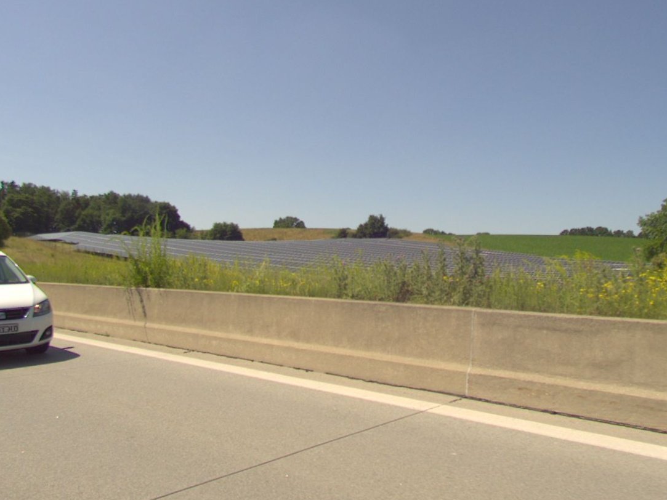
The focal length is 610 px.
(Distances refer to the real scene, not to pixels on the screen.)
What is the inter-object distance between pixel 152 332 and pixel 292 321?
11.4ft

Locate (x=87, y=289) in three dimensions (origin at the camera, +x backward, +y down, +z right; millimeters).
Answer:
(-12853, 787, -5012)

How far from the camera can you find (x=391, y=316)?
7254mm

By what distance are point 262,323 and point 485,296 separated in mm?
3163

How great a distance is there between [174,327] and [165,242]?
241 centimetres

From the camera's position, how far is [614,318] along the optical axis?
18.8 feet

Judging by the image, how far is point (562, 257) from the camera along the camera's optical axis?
8.97 m

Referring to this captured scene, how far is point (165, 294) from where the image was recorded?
10.8 m

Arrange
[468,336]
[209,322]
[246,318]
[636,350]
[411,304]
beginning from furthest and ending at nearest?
[209,322]
[246,318]
[411,304]
[468,336]
[636,350]

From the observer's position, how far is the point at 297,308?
27.5 feet

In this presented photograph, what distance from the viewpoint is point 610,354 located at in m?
5.39

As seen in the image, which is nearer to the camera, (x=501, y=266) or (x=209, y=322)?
(x=501, y=266)

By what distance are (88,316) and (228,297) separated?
4.52m

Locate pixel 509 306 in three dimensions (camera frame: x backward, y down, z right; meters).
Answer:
(-6.87, 0.63, 2.00)

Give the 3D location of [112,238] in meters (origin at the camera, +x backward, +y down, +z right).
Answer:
(-11.49, -0.20, -4.04)

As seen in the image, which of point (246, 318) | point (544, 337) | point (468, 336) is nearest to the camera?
point (544, 337)

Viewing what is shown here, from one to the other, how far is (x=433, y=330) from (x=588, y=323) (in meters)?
1.76

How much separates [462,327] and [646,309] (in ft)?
5.95

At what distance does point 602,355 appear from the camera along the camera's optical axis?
5.46 m

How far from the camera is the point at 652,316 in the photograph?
555 centimetres

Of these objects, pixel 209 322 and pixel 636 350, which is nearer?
pixel 636 350

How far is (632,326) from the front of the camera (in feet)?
17.4
